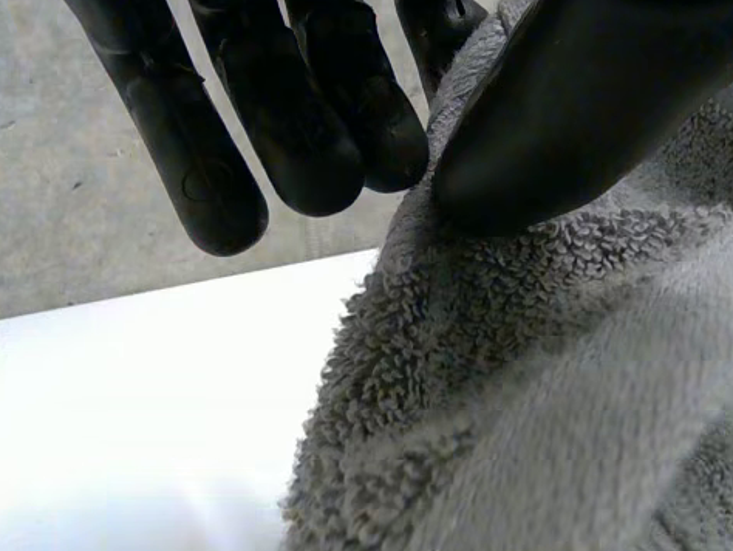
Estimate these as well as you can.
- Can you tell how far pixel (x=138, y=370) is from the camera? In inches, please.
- Pixel (x=138, y=370) sits about 16.3 inches away.
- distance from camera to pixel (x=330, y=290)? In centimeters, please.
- Roughly 54.9 centimeters.
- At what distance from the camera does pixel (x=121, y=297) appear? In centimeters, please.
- The depth is 53.9 centimeters.
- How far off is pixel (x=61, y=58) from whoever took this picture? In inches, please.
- That's 19.1 inches.
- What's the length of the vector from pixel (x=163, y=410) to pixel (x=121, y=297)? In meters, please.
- Looks like 0.193 meters.
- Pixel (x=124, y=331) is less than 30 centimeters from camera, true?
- no
